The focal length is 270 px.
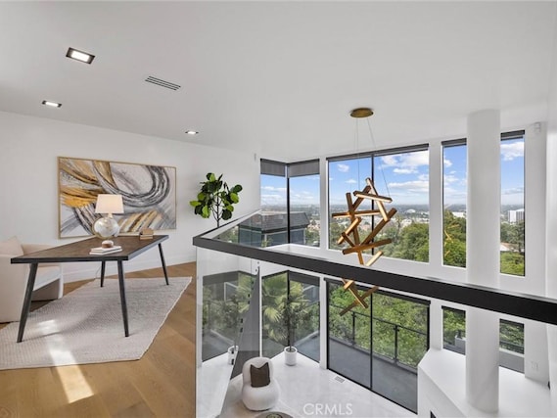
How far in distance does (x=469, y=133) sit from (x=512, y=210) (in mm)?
1846

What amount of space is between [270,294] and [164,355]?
232 centimetres

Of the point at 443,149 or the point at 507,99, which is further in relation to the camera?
the point at 443,149

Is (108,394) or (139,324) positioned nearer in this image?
(108,394)

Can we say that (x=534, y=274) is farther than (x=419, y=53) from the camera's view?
Yes

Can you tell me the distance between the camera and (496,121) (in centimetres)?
337

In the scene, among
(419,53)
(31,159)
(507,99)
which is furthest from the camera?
(31,159)

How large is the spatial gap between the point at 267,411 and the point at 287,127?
3630 mm

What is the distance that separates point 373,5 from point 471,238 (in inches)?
115

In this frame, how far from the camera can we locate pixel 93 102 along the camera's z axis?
10.7 ft

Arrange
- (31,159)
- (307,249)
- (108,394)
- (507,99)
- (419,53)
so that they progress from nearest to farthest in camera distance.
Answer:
(108,394), (419,53), (507,99), (31,159), (307,249)

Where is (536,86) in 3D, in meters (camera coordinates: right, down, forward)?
(2.57, -1.22, 2.75)

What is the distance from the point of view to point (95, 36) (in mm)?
1966

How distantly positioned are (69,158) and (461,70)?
5.06m

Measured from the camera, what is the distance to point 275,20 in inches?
70.0

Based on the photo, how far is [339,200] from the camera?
6737mm

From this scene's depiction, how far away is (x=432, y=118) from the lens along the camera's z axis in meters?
3.83

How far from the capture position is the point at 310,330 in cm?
632

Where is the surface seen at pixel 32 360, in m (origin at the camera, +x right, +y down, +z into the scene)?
(-1.82, 1.12, 1.98)

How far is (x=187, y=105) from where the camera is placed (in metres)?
3.34

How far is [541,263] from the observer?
157 inches

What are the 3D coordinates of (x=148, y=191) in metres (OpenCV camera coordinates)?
(-2.35, -0.32, 4.87)

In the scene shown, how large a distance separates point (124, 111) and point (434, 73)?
11.8 feet
